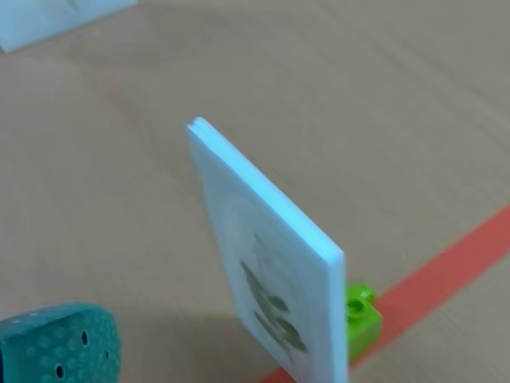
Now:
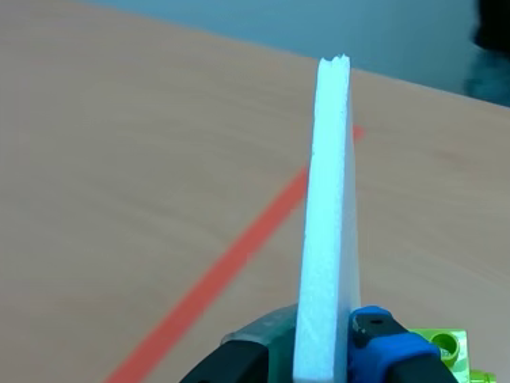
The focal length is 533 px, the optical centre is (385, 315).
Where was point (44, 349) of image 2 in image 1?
hidden
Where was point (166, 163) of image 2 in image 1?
[483, 39]
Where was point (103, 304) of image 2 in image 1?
[390, 192]
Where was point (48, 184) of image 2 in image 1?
[340, 28]
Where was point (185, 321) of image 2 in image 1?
[493, 247]
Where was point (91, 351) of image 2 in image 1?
[368, 248]
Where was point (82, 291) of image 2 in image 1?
[365, 167]
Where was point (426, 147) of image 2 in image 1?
out of view
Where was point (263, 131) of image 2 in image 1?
out of view
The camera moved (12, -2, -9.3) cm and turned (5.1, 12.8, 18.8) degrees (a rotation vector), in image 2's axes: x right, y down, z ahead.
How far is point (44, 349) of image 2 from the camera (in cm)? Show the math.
In image 1: hidden, so can't triangulate
Estimated depth ≈ 33.9 cm
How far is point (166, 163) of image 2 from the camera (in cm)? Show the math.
In image 1: (483, 39)
Lens distortion: small
Without the rotation = (483, 39) rotated by (-5.1, -12.8, -18.8) degrees = (281, 99)
Shift in x = 281 - 166 = 115 px
Pixels from centre = 281 - 385 = -104 px
Depth = (focal length × move right - pixels from centre × move ahead) / shift = (533 × 12 - (-104) × (-9.3)) / 115 = (6396 - 967.2) / 115 = 5428.8 / 115 = 47.2 cm
